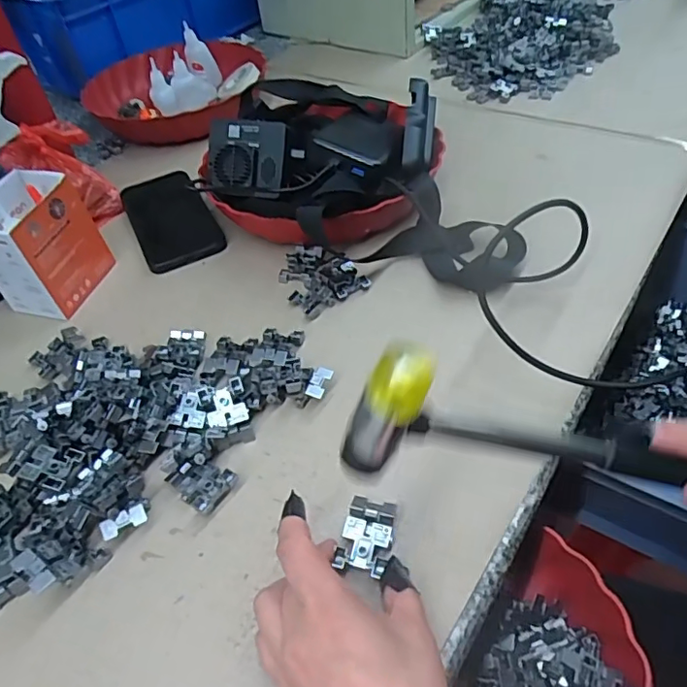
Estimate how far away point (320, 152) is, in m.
0.526
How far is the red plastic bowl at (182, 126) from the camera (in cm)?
78.9
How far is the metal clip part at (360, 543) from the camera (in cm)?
33.3
